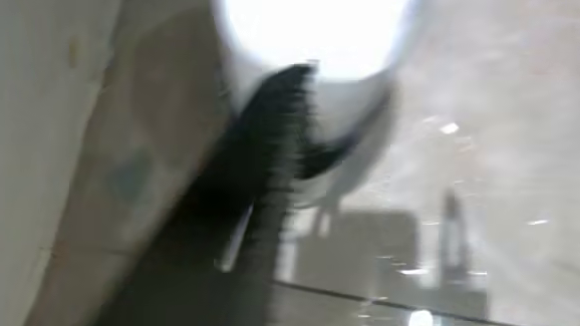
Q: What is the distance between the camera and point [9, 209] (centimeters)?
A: about 31.5 cm
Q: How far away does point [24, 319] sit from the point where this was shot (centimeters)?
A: about 35.3 cm
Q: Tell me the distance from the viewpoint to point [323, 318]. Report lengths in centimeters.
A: about 35.2 cm
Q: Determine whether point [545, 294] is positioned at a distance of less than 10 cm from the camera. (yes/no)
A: no
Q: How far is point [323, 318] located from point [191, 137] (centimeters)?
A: about 12.2 cm
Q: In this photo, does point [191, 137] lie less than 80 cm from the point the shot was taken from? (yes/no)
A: yes
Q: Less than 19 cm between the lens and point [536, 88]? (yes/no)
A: no
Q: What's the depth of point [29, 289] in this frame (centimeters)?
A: about 34.9 cm
